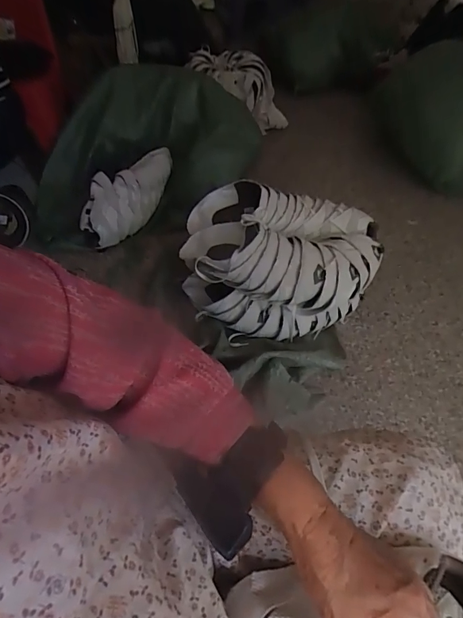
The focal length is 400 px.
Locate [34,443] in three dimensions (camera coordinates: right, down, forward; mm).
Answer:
(-102, 69, 209)

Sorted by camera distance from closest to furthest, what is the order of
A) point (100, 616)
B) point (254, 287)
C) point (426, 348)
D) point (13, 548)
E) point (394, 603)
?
1. point (13, 548)
2. point (100, 616)
3. point (394, 603)
4. point (254, 287)
5. point (426, 348)

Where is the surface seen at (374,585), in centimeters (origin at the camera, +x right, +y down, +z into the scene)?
(9.4, 18.2, 26.6)

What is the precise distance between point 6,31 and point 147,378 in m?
2.012

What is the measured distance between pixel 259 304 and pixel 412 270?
1.944 ft

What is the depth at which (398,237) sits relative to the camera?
138.9 cm

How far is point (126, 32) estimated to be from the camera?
6.902 ft

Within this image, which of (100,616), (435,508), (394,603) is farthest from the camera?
(435,508)

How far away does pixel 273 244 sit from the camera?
0.899m

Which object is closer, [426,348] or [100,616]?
[100,616]

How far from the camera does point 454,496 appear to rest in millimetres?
394

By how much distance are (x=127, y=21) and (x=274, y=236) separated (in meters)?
1.817

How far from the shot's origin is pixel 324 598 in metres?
0.271

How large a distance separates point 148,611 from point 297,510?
114 mm

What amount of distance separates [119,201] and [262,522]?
1.132 metres

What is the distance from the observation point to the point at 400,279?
1.230 metres

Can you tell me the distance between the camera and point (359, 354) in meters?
1.040

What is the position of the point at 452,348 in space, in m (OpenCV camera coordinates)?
(0.581, 0.104, 1.061)

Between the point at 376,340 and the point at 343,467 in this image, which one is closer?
the point at 343,467

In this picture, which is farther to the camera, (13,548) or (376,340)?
(376,340)

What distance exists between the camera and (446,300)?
118.7 cm

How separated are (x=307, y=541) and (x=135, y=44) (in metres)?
2.445

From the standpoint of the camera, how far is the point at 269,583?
34.8 centimetres
